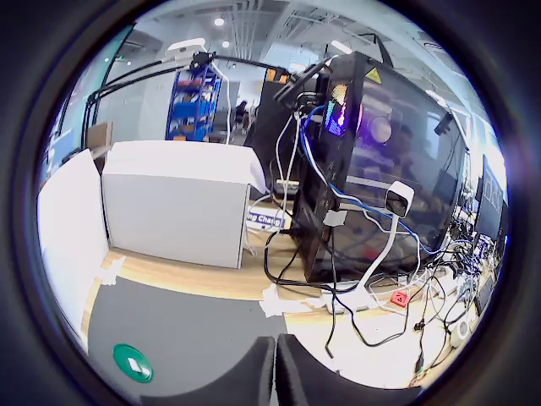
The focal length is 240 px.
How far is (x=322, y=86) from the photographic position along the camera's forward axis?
0.456m

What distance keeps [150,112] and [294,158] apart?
168.20 inches

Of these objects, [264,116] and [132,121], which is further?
[132,121]

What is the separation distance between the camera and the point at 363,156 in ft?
1.240

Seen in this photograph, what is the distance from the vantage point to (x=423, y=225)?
0.475m

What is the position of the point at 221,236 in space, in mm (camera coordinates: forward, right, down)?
(460, -101, 52)

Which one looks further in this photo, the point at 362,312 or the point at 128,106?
the point at 128,106

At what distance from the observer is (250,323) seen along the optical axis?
365 millimetres

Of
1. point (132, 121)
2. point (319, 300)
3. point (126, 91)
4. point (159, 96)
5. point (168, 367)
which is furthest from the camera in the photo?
point (159, 96)

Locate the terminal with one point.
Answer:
(133, 364)

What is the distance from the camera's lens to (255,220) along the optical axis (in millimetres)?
699

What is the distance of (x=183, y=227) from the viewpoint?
0.443 meters

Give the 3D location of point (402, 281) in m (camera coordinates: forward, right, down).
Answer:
(0.512, 0.346, 0.191)

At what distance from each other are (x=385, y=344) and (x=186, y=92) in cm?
502.4

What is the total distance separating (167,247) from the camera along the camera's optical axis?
46.1 centimetres

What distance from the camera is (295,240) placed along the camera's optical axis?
0.619 m

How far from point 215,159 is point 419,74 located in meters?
4.044

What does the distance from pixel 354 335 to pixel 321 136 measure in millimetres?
404
